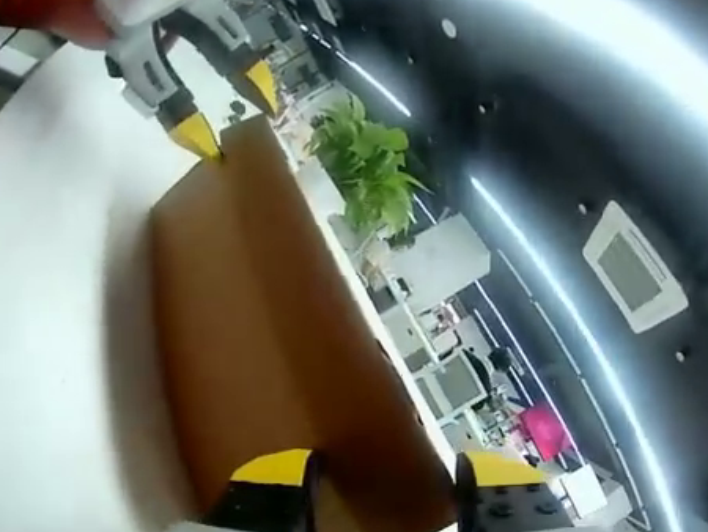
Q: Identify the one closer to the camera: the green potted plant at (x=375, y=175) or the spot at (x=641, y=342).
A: green potted plant at (x=375, y=175)
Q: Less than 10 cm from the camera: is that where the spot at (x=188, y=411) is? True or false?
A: false
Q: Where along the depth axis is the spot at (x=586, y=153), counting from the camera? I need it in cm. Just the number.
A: 200
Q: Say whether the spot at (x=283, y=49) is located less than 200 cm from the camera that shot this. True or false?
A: false
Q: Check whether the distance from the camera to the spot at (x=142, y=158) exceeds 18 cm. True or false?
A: true
